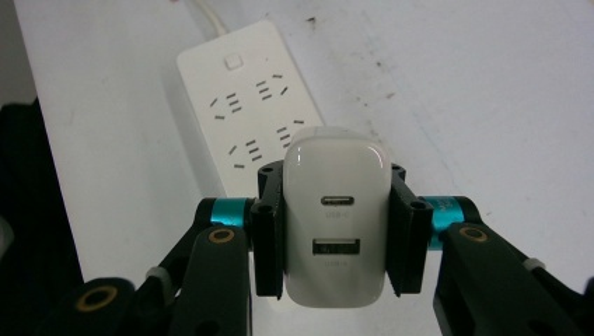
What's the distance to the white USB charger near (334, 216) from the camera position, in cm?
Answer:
8.7 cm.
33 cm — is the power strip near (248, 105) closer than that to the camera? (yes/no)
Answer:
Yes.
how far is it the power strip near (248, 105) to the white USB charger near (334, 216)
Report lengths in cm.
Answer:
16.7 cm.
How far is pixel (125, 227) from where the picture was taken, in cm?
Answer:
24.4 cm.
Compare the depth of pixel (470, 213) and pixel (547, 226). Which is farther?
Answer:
Pixel (547, 226).
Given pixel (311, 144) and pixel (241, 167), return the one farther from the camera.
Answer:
Pixel (241, 167).
